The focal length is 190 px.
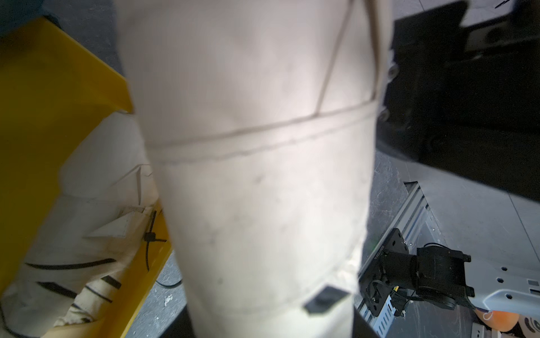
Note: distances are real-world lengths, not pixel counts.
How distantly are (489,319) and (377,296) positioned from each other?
447 mm

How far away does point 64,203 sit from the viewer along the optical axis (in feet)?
0.391

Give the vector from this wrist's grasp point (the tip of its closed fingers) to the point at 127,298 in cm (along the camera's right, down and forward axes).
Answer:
(-10.2, 4.2, 4.1)

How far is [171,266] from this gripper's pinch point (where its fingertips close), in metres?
0.200

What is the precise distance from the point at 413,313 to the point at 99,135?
66.1 cm

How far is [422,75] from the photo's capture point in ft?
0.299

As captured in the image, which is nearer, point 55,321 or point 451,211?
point 55,321

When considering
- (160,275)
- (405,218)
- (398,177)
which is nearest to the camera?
(160,275)

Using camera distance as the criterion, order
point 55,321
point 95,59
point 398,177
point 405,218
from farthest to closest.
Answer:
point 398,177
point 405,218
point 95,59
point 55,321

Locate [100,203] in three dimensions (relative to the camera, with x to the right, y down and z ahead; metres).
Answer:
(-0.112, 0.026, 0.126)

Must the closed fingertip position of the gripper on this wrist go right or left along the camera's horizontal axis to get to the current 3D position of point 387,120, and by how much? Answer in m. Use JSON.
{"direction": "right", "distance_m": 0.059}

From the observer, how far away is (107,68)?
135 mm

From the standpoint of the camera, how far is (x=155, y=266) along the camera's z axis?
142mm

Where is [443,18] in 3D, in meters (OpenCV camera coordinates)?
(0.080, -0.061, 0.087)

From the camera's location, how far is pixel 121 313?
5.01 inches

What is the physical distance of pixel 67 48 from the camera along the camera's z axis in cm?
13.1

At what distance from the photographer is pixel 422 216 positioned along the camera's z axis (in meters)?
0.583

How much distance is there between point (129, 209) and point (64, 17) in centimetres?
27.8

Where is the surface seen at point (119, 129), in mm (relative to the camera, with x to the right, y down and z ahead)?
(-109, -22, 137)

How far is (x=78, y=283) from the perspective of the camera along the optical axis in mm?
116

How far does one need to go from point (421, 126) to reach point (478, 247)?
772mm

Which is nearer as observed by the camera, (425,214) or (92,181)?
(92,181)

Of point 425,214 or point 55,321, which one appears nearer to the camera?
point 55,321

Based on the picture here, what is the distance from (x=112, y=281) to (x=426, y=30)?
23.7cm

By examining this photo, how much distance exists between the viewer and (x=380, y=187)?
1.672ft

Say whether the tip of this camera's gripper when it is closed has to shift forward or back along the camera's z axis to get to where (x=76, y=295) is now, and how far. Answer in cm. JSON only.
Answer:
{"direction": "forward", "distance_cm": 2.0}

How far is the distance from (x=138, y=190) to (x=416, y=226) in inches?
26.95
